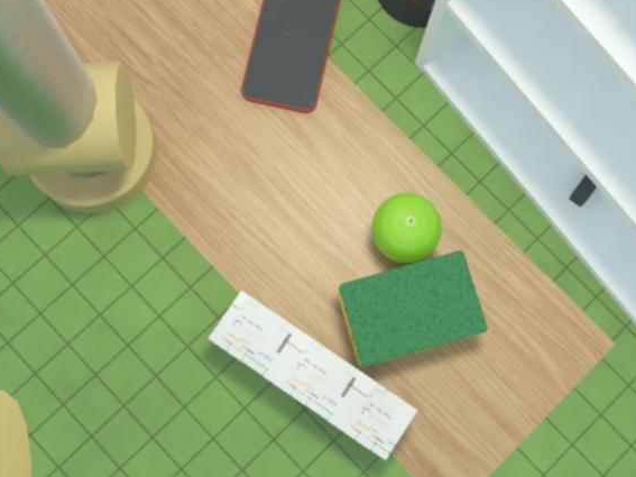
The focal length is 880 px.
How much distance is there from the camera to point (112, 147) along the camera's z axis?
0.67 m

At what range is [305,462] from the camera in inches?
29.40

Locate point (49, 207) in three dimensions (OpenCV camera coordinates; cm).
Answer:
(-23.8, -2.8, 78.2)

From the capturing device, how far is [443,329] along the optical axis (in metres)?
0.73

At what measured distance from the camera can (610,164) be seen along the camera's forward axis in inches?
25.56

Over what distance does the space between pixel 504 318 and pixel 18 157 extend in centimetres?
42.5

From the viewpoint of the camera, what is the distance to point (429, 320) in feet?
2.39

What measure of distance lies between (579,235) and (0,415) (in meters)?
0.54

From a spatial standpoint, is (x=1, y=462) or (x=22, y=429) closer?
(x=1, y=462)

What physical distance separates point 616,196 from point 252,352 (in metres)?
0.31

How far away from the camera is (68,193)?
74.8 centimetres

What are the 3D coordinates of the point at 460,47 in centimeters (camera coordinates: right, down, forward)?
(13.2, -17.6, 80.5)

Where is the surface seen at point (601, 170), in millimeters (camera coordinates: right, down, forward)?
(211, -51, 648)

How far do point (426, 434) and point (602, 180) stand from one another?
264 millimetres

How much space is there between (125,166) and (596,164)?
1.179 ft

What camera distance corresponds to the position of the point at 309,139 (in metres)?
0.80

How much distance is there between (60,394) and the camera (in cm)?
75.3

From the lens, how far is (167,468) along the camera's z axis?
2.441ft

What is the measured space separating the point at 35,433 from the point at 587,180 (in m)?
0.53
